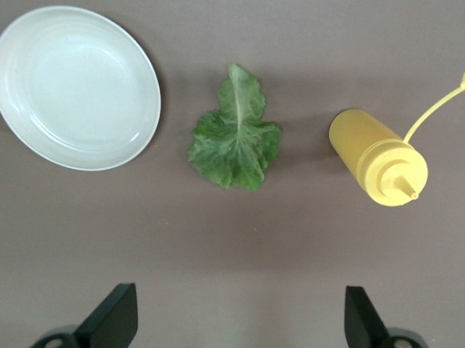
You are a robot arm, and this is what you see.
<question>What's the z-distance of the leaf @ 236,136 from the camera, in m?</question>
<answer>Its depth is about 0.462m.</answer>
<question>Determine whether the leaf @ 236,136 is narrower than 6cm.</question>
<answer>No</answer>
